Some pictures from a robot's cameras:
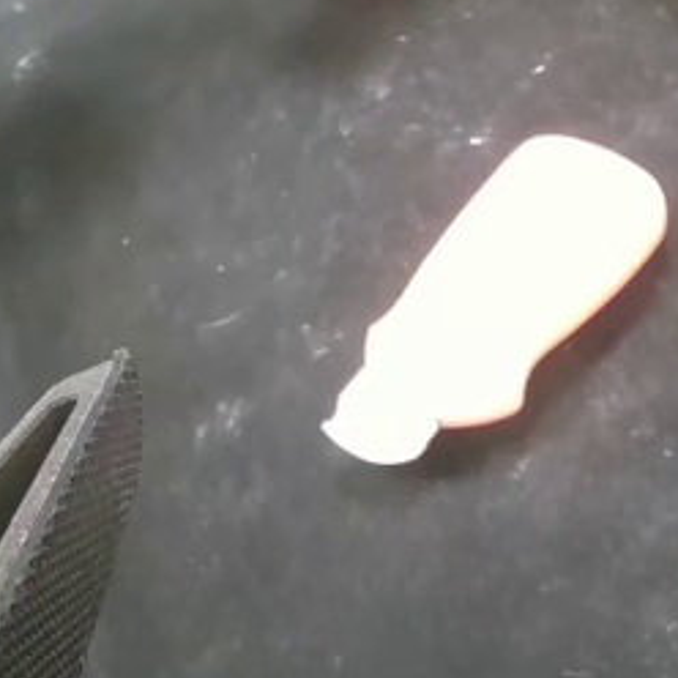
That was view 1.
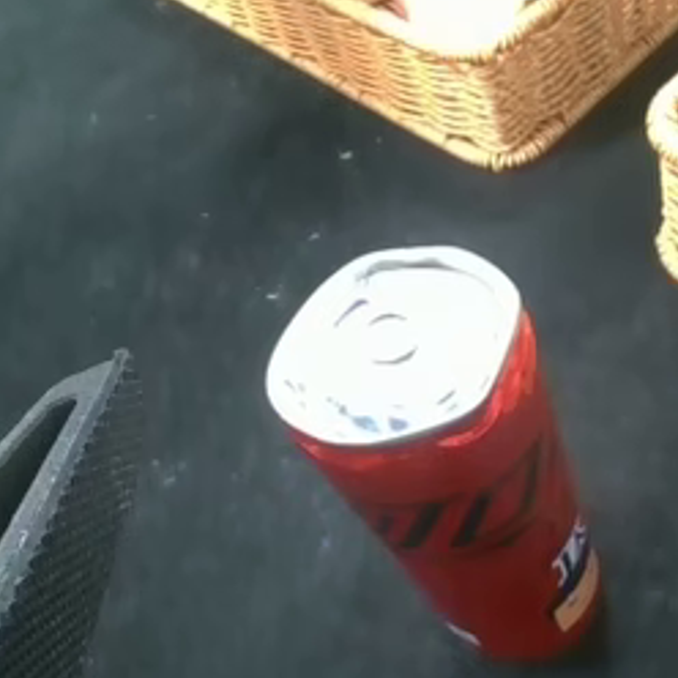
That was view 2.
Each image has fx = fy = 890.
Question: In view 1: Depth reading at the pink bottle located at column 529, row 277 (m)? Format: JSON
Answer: {"result_m": 0.258}

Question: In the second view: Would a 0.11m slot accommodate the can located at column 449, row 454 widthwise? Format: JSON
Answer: {"result": true}

